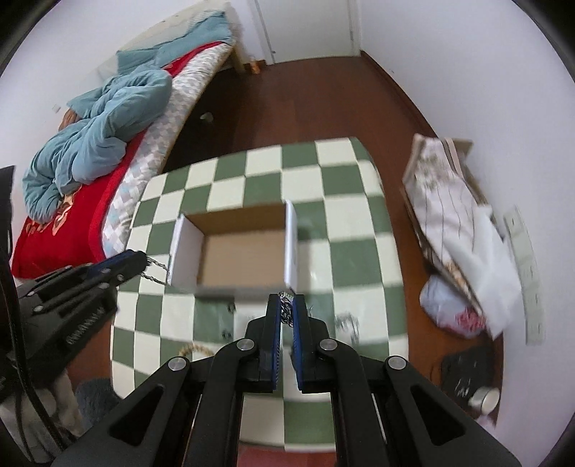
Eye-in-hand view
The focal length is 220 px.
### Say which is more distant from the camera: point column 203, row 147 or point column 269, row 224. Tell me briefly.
Point column 203, row 147 is deeper.

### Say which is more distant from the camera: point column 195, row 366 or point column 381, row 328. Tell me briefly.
Point column 381, row 328 is deeper.

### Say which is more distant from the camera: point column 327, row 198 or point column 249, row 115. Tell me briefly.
Point column 249, row 115 is deeper.

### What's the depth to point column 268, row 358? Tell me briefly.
Close to 7.2 cm.

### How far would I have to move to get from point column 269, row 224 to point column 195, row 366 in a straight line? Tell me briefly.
The distance is about 30.3 cm.

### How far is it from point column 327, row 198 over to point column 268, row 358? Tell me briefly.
roughly 34.1 cm

